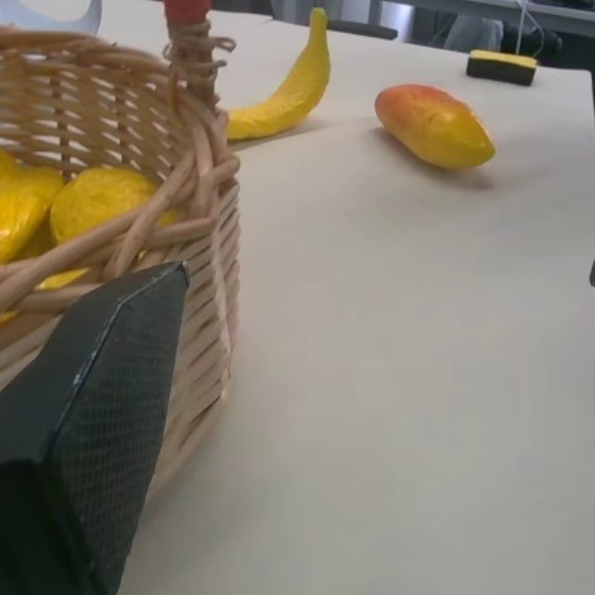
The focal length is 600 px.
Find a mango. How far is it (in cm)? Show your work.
Pixel: (433, 123)
Endpoints: (413, 151), (458, 101)
Size in pixels = sqrt((458 - 413)^2 + (151 - 101)^2) = 67 px
Actual size: about 4.5 cm
Depth = focal length * actual size / size in pixels = 600 * 4.5 / 67 = 40.3 cm
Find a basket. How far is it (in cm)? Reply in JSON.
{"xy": [71, 101], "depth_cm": 25.3}
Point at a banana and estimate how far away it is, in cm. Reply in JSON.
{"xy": [303, 86], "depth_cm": 43.7}
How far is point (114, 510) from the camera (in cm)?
6.9
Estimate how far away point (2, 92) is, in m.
0.252
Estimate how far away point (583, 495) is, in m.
0.210
